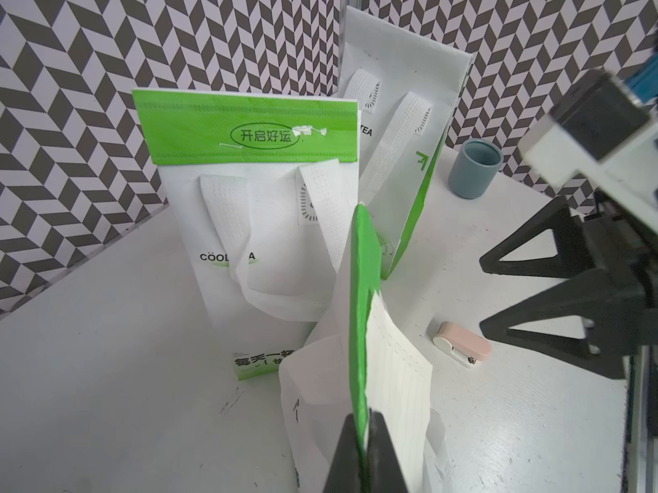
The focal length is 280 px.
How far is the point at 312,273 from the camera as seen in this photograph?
20.8 cm

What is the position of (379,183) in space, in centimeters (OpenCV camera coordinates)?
(5.6, -6.2, 29.7)

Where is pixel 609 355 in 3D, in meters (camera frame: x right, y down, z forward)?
(0.167, 0.060, 0.148)

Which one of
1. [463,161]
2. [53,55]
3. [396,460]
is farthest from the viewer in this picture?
[463,161]

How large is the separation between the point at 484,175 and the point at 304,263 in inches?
15.62

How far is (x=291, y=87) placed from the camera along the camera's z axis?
22.83 inches

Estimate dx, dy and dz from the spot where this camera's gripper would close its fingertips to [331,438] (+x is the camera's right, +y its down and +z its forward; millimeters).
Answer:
(-7, 22, 24)

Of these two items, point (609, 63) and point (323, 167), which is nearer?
point (323, 167)

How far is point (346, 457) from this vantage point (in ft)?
0.218

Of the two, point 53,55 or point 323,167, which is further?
point 53,55

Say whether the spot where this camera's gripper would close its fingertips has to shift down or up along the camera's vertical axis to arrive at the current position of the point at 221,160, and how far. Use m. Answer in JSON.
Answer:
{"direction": "up", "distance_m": 0.100}

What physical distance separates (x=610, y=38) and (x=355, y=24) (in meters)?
0.449

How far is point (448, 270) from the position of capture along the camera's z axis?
0.413 metres

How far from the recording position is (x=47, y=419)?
0.303 m

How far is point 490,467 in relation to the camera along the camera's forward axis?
27.4 cm

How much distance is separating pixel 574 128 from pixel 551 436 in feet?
1.104

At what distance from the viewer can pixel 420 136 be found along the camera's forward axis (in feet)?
0.862

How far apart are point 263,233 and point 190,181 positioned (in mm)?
49

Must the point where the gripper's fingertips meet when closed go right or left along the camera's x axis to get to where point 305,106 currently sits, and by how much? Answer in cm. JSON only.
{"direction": "left", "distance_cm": 1.9}

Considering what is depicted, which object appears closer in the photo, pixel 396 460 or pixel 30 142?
pixel 396 460

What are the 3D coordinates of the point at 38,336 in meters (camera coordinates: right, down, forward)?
(-0.343, 0.101, 0.351)

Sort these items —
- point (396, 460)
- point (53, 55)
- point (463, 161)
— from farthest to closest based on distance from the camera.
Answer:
point (463, 161), point (53, 55), point (396, 460)

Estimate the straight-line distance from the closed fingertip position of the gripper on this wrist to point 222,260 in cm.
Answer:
13.5

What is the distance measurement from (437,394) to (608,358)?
19.9cm

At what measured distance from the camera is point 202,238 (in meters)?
0.181

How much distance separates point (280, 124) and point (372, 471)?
154 mm

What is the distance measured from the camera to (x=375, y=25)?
23.9 cm
